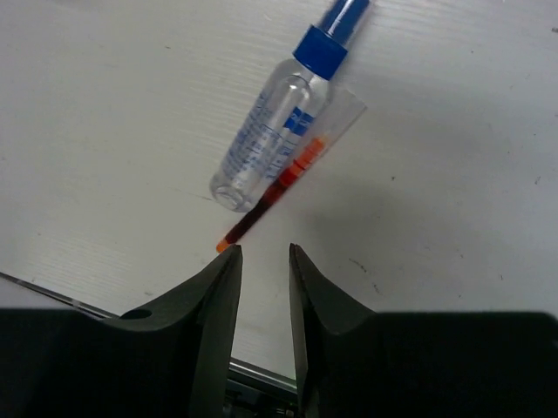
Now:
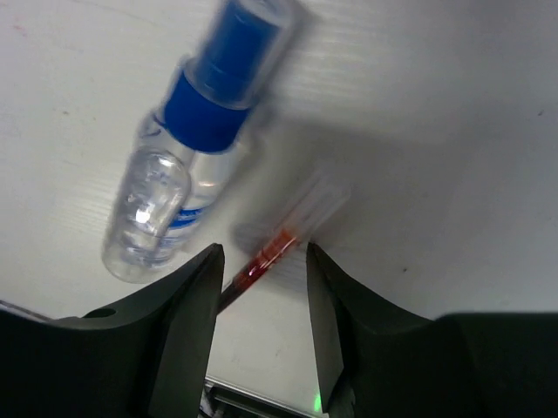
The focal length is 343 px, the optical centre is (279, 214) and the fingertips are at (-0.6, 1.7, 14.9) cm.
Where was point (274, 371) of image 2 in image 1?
[268, 325]
